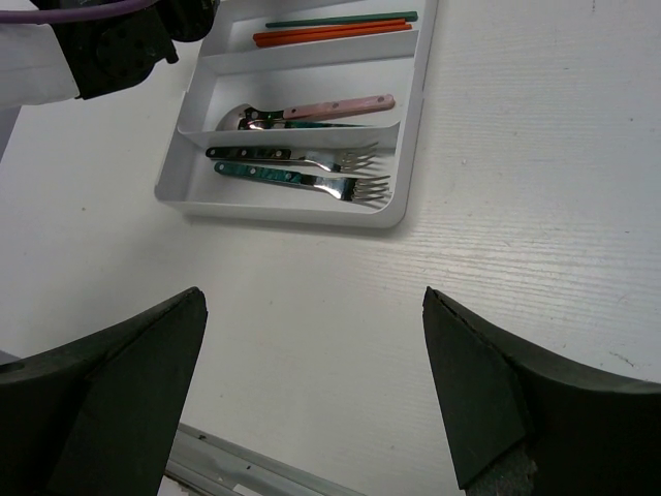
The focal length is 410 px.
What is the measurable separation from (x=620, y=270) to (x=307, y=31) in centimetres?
39.2

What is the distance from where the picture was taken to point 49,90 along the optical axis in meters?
0.282

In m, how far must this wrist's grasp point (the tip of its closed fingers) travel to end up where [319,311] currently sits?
0.224

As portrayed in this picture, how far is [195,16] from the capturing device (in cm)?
32.4

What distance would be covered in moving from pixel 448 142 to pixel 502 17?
0.431 feet

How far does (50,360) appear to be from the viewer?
81mm

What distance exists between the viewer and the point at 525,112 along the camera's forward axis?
341 millimetres

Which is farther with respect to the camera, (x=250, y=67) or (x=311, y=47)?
(x=250, y=67)

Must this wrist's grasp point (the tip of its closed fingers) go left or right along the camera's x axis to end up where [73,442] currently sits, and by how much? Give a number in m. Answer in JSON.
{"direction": "left", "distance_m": 0.041}

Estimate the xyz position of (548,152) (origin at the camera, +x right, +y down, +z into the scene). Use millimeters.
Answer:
(177, -82, 325)

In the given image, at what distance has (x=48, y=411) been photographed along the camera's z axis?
2.61 inches

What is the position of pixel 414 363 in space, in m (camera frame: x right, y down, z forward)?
(0.068, 0.088, 0.326)

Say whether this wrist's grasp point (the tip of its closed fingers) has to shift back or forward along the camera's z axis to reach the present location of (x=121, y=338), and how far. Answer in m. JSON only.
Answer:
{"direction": "back", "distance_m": 0.055}

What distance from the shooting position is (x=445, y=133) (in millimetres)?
365

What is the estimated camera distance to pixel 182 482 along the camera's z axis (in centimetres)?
38.2

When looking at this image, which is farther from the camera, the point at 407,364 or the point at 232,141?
the point at 232,141

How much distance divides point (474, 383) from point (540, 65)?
0.348 meters

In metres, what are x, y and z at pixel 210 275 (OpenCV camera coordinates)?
(-0.129, 0.023, 0.431)

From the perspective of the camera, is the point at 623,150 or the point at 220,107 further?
the point at 220,107

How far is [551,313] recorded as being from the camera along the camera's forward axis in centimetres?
29.6

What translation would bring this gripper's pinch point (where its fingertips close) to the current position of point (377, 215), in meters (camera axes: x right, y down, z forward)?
(0.045, -0.049, 0.187)

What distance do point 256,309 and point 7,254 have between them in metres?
0.452

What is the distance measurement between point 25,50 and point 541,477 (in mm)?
351

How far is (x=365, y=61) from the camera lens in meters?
0.416

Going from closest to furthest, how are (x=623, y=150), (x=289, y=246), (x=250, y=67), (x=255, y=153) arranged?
(x=623, y=150)
(x=289, y=246)
(x=255, y=153)
(x=250, y=67)

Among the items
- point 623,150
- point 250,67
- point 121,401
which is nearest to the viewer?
point 121,401

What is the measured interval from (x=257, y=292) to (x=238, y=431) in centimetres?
13.0
